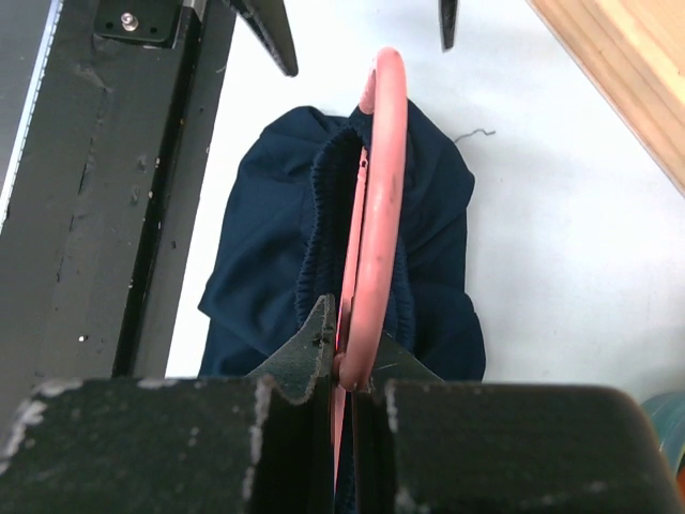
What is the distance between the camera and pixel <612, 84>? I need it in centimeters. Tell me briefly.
From the viewpoint of this photo, pixel <612, 84> is 33.8 centimeters away.

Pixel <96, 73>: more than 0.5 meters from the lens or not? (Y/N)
N.

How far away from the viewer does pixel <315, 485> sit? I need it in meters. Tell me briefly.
In camera coordinates, pixel <315, 485> has a depth of 0.066 meters.

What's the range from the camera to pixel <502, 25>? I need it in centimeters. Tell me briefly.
From the viewpoint of this photo, pixel <502, 25> is 36.4 centimeters away.

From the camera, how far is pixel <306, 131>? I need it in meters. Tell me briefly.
The camera sees pixel <306, 131> at a depth of 0.335 meters.

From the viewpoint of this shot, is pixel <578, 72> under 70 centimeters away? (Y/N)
Y.

